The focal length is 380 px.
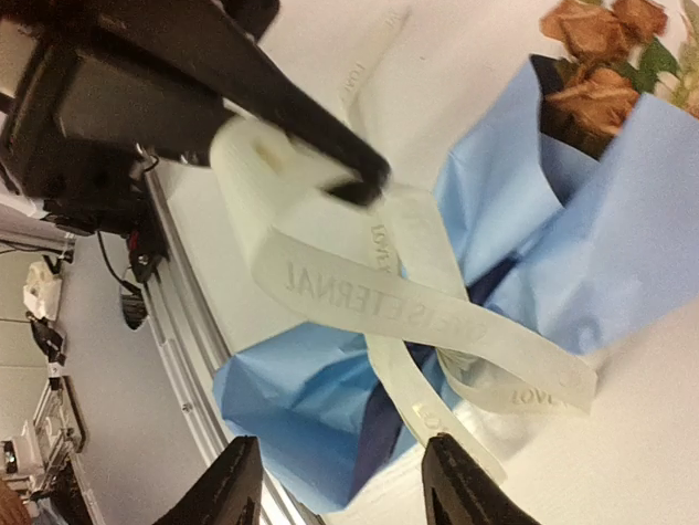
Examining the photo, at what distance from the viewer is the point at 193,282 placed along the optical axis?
1.376 feet

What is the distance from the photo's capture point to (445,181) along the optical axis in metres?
0.199

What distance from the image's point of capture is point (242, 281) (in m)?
0.373

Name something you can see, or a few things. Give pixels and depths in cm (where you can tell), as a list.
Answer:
- cream ribbon (360, 296)
- light-blue paper (592, 241): 14.1 cm

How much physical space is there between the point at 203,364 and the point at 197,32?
1.190ft

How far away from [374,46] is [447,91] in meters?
0.100

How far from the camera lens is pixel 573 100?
175mm

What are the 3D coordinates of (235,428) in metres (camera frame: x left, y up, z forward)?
(0.077, -0.113, 0.236)

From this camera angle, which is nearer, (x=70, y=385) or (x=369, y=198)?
(x=369, y=198)

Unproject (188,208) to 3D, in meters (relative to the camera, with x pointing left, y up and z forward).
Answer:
(0.201, 0.068, 0.443)

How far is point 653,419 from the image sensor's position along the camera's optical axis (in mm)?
178

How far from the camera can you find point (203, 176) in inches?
17.16

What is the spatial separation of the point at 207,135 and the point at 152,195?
0.471m

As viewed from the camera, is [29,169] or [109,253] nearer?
[29,169]

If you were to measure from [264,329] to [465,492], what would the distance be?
0.992 feet

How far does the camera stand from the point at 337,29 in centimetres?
36.2

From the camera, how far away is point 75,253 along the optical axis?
625 mm

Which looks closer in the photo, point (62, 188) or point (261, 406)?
point (62, 188)
